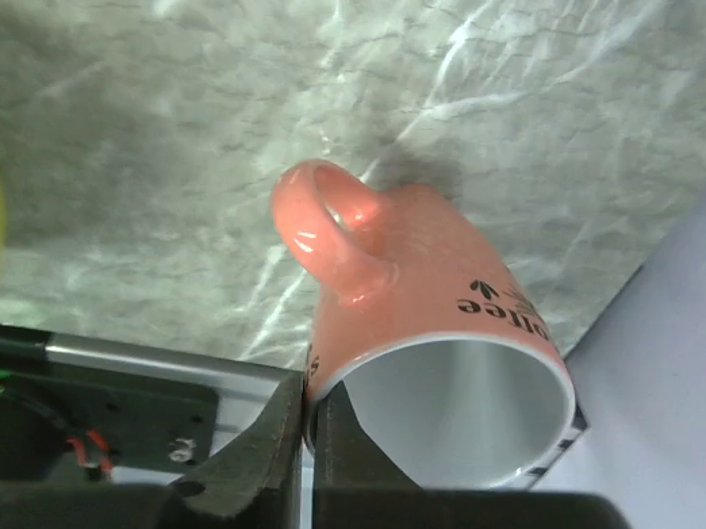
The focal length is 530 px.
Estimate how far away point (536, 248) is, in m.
0.20
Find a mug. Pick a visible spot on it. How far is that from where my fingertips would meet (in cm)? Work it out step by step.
Where the fingertips would meet: pixel (313, 388), depth ~ 14.9 cm
Mug: pixel (494, 371), depth ~ 16.2 cm
Ahead = object depth - fingertip depth = 16.2 - 14.9 = 1.3 cm
Right of the fingertips ~ 5.5 cm
Down from the fingertips ~ -0.3 cm
Straight-line distance = sqrt(ahead**2 + right**2 + down**2) = sqrt(1.3**2 + 5.5**2 + (-0.3)**2) = 5.7 cm
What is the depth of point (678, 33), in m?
0.15
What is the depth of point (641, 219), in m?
0.20
